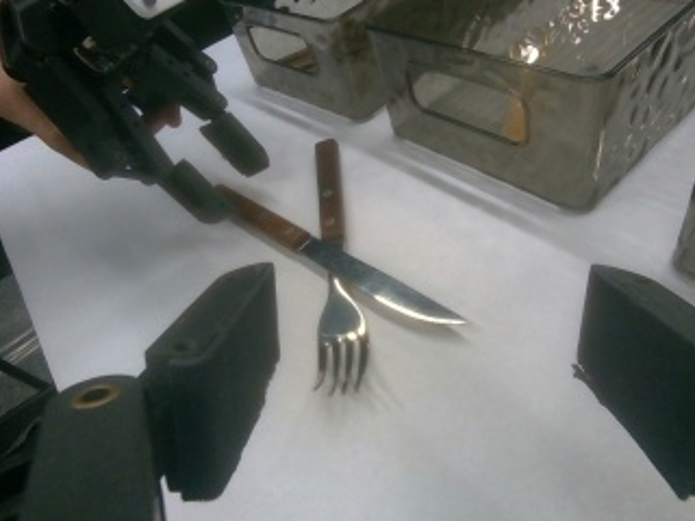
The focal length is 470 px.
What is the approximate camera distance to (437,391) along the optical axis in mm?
195

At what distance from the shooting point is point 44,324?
29.4 centimetres

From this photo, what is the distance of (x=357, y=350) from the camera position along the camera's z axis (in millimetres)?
218

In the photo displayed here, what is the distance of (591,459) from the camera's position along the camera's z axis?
161 millimetres

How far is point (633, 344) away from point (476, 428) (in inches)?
4.51

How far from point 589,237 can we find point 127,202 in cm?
31.5

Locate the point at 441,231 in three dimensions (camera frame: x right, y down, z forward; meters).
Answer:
(0.052, -0.016, 0.256)

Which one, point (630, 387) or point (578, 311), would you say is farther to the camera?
point (578, 311)

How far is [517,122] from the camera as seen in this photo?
9.47 inches

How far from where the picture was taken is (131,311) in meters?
0.28

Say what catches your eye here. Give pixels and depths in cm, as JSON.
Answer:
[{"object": "fork", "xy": [342, 326], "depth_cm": 22.9}, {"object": "knife blade", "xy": [383, 285], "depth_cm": 23.2}]

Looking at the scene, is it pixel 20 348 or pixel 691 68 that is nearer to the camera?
pixel 691 68

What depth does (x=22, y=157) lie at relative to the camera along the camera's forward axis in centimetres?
45.9

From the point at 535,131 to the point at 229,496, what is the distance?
8.27 inches

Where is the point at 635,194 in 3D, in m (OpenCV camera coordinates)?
(0.151, -0.035, 0.236)

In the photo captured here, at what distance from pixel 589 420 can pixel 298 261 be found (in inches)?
6.53

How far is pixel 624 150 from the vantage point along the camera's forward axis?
0.23 m

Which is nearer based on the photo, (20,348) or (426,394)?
(426,394)
